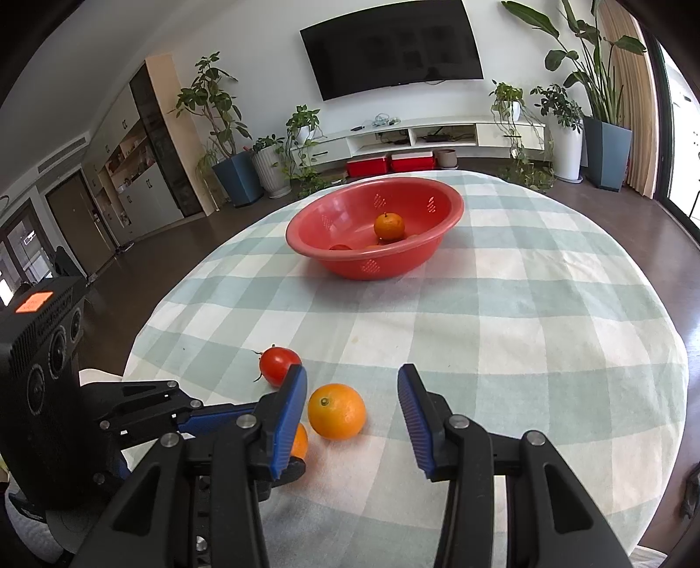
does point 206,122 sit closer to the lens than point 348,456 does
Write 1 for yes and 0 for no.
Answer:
0
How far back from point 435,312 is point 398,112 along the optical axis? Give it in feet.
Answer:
5.1 ft
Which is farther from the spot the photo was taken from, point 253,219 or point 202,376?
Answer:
point 253,219
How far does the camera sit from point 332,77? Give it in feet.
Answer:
5.3 ft
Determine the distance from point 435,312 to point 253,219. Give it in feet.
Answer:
7.2 ft
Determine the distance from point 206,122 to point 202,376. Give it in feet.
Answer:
10.4 ft
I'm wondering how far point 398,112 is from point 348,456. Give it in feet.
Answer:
7.7 ft
